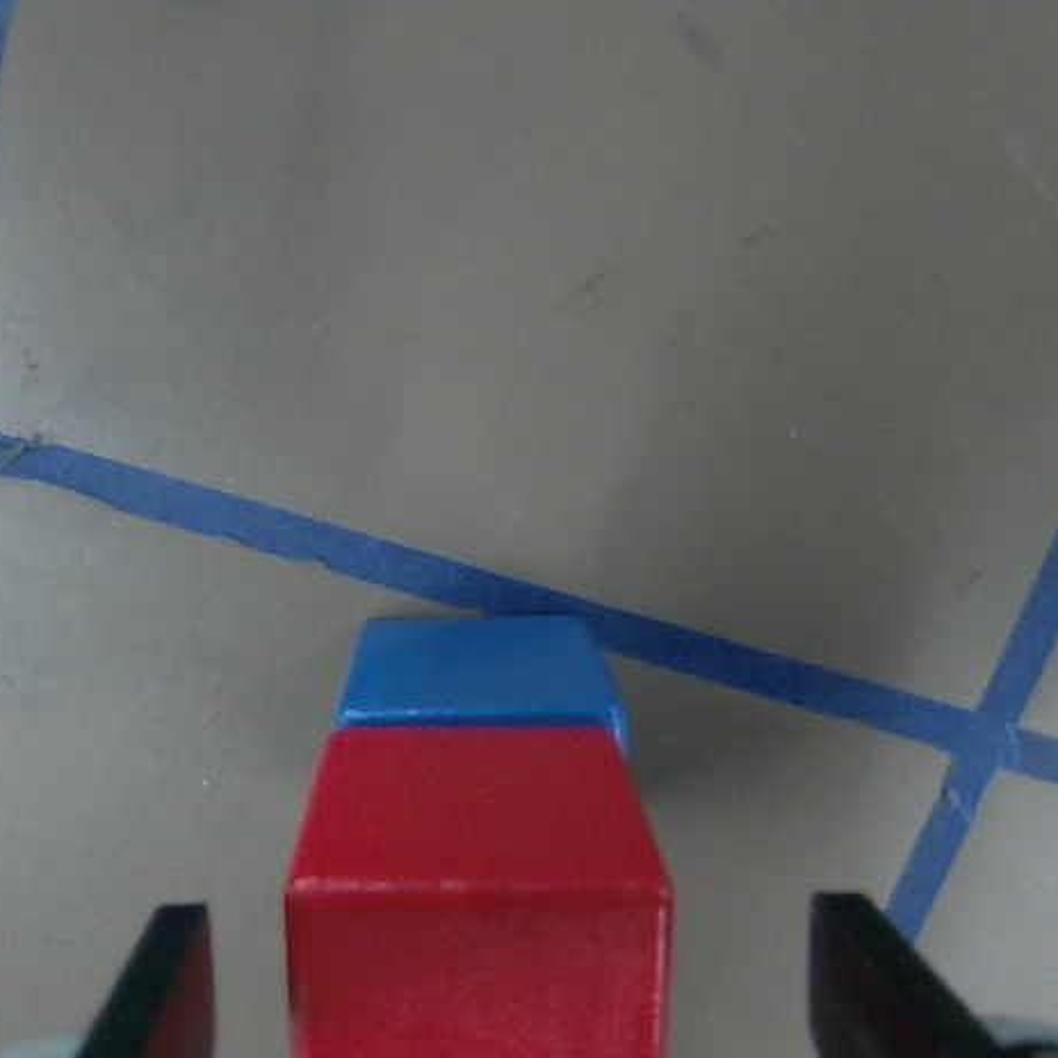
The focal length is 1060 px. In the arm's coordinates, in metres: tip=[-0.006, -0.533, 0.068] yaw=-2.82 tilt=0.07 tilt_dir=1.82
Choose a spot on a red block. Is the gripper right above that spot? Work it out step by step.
Red block: pixel (479, 915)
Going straight down, the gripper lands at: (505, 931)
Error right in the image ≈ -0.004 m
Error up in the image ≈ 0.016 m
Image right, in the arm's axes = (cos(yaw), sin(yaw)) = (cos(-2.82), sin(-2.82)) = (-0.949, -0.316)
Image up, in the arm's axes = (-sin(yaw), cos(yaw)) = (0.316, -0.949)
Move = error right * image right + error up * image up = -0.004 * (-0.949, -0.316) + 0.016 * (0.316, -0.949) = (0.009, -0.014) m
Goal = tip + move = (-0.006, -0.533) + (0.009, -0.014) = (0.003, -0.547) m
Distance to move = sqrt(0.009^2 + (-0.014)^2) = 0.017 m
Lined up (within 0.02 m)? 0.017 < 0.02, so yes
